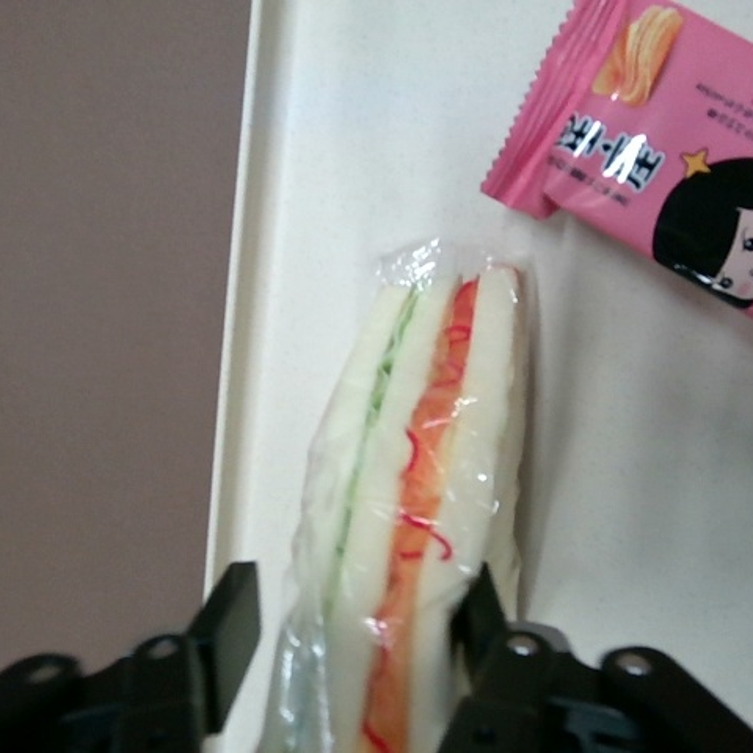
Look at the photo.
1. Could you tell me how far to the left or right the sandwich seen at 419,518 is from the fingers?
Right by 14 mm
